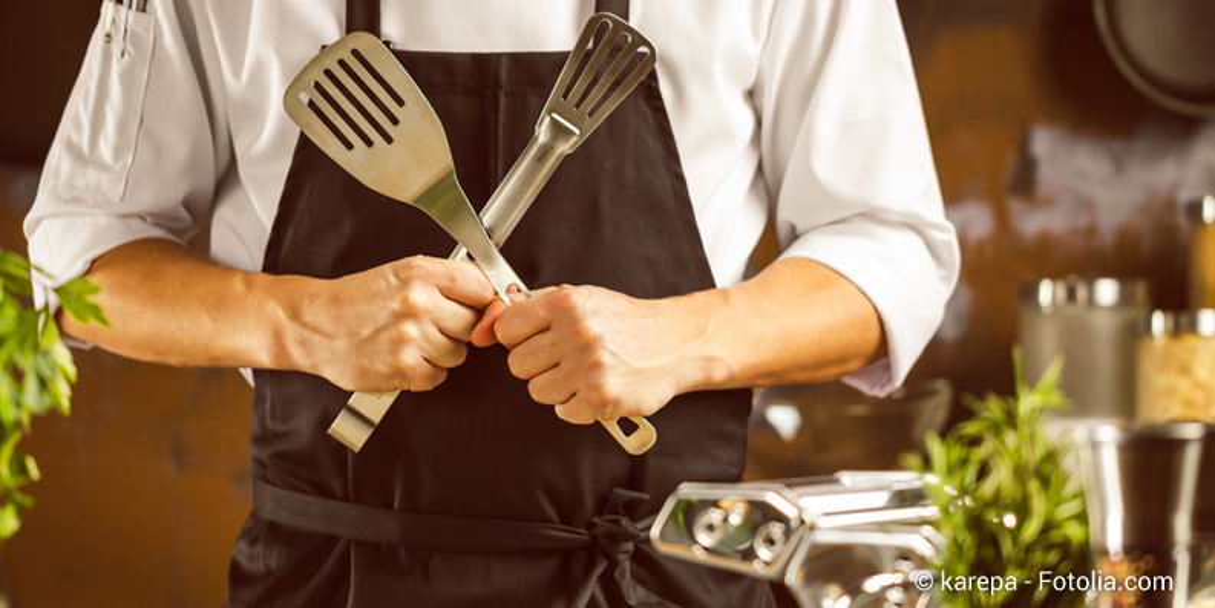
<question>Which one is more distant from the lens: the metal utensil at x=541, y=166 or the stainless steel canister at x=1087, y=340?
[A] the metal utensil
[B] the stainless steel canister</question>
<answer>B</answer>
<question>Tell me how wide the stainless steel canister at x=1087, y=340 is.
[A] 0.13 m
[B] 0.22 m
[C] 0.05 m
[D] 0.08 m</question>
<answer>A</answer>
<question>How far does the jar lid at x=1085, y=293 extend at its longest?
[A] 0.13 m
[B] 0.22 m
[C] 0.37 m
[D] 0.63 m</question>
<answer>A</answer>
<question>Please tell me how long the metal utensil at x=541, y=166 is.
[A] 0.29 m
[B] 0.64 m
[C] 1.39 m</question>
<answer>A</answer>
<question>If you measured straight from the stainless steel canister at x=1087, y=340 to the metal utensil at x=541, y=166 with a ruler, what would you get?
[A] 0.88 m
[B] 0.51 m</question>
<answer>A</answer>
